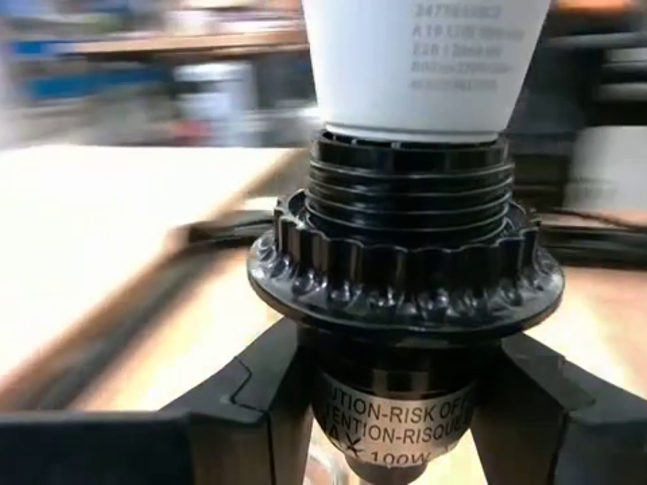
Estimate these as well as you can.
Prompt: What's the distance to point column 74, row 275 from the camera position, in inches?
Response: 21.3

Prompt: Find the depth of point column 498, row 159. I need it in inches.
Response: 2.8

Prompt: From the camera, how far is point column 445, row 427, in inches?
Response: 3.1

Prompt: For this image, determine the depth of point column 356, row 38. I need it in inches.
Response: 2.6

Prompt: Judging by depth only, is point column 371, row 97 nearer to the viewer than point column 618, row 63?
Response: Yes.

